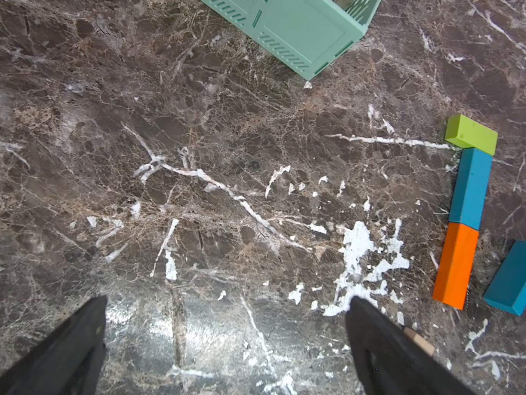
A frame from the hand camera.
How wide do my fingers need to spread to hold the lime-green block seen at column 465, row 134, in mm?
Approx. 33mm
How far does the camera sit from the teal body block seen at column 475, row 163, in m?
Approx. 0.306m
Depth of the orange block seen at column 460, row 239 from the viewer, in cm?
Approx. 29.4cm
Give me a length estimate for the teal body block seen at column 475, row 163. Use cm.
Approx. 8.9cm
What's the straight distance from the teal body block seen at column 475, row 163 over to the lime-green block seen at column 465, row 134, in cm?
Approx. 3.6cm
